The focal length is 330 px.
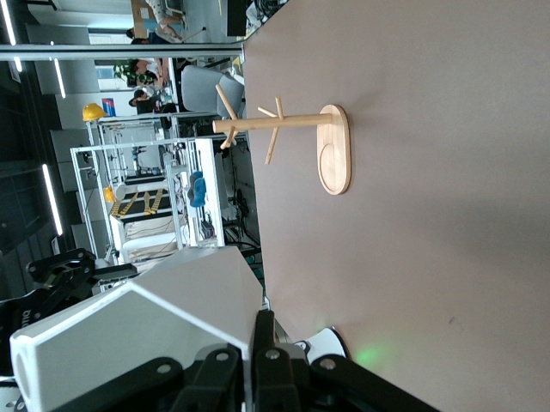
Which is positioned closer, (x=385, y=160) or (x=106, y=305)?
(x=106, y=305)

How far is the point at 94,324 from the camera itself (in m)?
0.154

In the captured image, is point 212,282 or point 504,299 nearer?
point 212,282

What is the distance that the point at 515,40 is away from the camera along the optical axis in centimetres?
39.9

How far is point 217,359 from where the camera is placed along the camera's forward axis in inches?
4.53

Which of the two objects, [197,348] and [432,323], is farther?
[432,323]

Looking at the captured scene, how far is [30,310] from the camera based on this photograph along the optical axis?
317 millimetres

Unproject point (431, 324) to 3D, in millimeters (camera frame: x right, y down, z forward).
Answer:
(284, 214, 606)

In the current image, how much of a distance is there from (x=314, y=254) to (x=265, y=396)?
3.168ft

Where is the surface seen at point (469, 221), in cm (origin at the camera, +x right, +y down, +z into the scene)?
(29.0, 2.2, 49.8)

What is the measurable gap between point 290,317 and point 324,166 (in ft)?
2.472

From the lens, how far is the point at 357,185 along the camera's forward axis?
0.761 metres

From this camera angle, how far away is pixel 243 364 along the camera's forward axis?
123mm

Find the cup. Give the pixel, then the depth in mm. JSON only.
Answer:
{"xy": [325, 344], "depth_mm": 946}

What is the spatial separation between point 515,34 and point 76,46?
1264mm

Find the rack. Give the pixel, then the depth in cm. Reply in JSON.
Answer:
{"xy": [301, 121], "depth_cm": 76.2}

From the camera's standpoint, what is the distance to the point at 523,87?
1.308 feet

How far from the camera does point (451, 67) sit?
0.485 metres

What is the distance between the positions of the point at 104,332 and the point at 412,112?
567 millimetres
